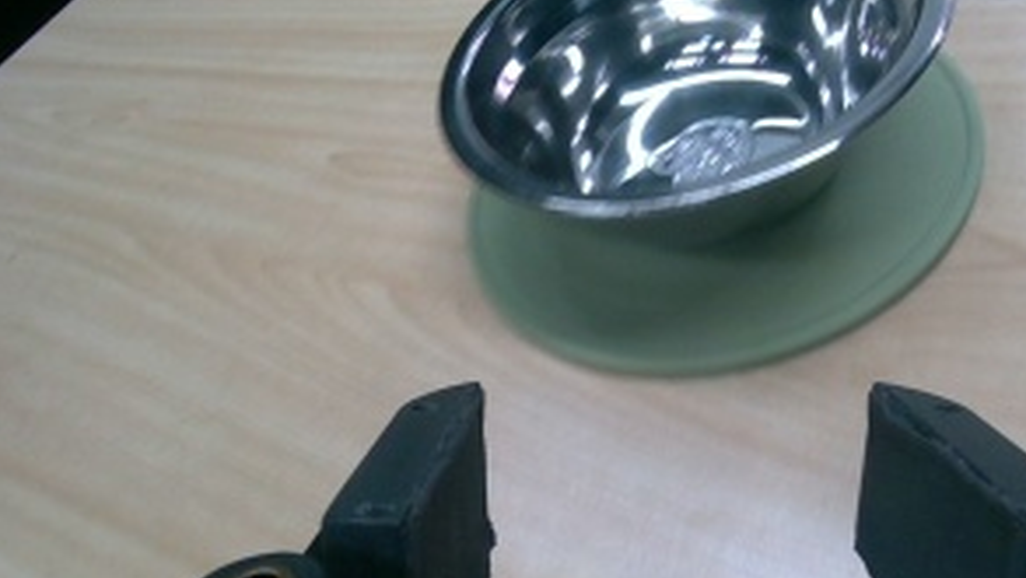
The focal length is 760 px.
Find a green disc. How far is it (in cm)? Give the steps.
Pixel: (639, 306)
Opposite edges: (503, 310), (978, 173)
Size in pixels = √((978 - 503)² + (310 - 173)²) = 494 px
Actual size ≈ 13.8 cm
Depth = focal length × actual size / size in pixels = 760 × 13.8 / 494 = 21.2 cm
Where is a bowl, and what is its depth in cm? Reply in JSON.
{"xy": [656, 103], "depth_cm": 24.6}
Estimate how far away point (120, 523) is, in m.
0.235
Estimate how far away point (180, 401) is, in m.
0.257
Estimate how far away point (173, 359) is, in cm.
26.8
